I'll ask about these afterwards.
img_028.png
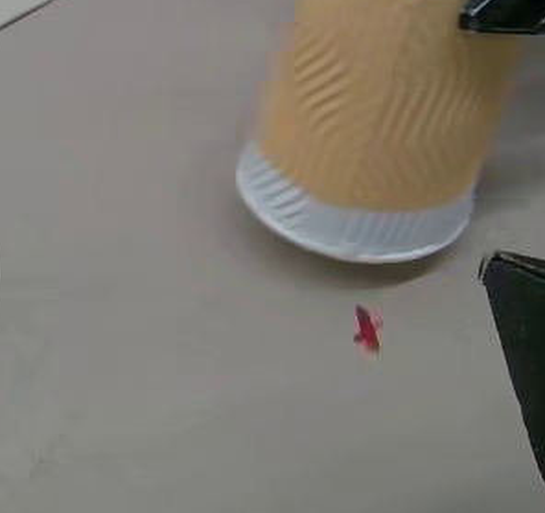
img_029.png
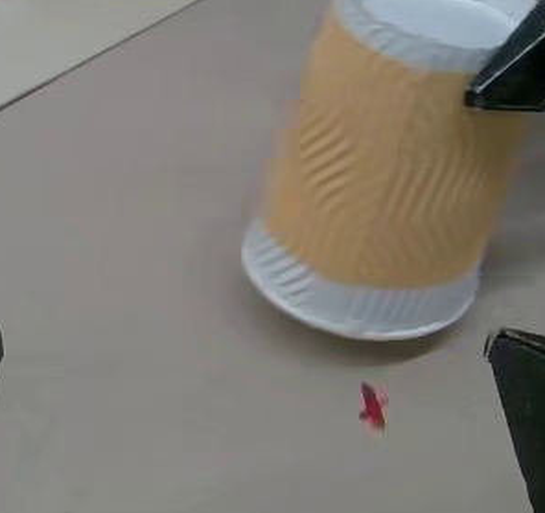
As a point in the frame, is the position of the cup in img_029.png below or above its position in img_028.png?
below
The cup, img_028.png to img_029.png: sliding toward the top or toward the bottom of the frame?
toward the bottom
